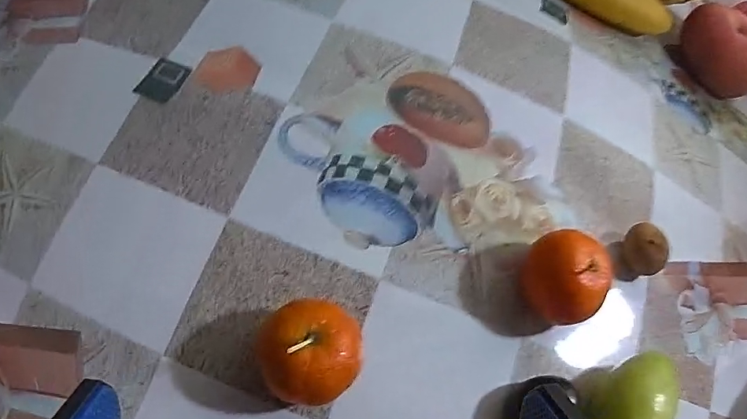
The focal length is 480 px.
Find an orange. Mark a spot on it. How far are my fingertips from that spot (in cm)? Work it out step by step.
Where the fingertips would meet: at (315, 368), depth ≈ 13.1 cm
Orange: at (309, 339), depth ≈ 15.2 cm
Forward = object depth - fingertip depth = 15.2 - 13.1 = 2.1 cm
Right of the fingertips ≈ -0.2 cm
Down from the fingertips ≈ -0.4 cm
Total distance = √(forward² + right² + down²) = √(2.1² + (-0.2)² + (-0.4)²) = 2.1 cm
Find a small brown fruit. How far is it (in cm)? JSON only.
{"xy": [646, 251], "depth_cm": 18.8}
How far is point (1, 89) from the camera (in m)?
0.21
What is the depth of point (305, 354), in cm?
15.0
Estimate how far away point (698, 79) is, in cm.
26.2
